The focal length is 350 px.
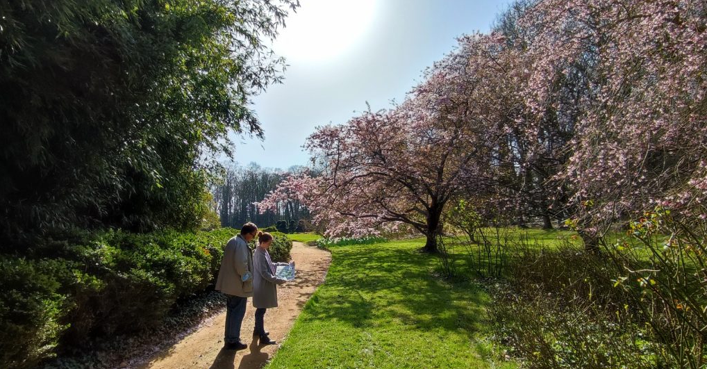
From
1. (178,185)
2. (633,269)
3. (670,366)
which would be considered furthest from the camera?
(178,185)

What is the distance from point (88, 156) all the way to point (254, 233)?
2140mm

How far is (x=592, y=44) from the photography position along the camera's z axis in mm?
6091

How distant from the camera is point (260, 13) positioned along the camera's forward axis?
6.33 metres

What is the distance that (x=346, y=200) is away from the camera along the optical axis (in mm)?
11398

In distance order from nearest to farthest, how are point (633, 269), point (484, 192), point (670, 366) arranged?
1. point (670, 366)
2. point (633, 269)
3. point (484, 192)

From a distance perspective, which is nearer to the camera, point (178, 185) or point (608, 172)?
point (608, 172)

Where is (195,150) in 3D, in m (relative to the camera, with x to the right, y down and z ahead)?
(-3.42, -0.74, 7.63)

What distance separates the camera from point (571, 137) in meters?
7.74

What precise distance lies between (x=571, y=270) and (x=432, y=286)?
2.69 metres

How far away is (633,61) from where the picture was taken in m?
4.41

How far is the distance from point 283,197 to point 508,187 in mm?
7074

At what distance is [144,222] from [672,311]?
753 cm

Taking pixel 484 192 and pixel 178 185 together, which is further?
pixel 484 192

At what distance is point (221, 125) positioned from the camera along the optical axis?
7.45 m

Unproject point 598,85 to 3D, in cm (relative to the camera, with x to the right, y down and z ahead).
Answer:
(451, -182, 648)

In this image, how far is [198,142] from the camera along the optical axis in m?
7.63

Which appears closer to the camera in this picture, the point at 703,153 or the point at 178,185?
the point at 703,153

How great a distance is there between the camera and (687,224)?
3511mm

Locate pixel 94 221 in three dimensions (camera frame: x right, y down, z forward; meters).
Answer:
(-4.21, 0.60, 5.75)

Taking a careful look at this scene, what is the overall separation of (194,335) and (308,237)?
59.4 feet

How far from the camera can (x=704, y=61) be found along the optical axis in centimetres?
358

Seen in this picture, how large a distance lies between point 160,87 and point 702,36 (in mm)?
6055
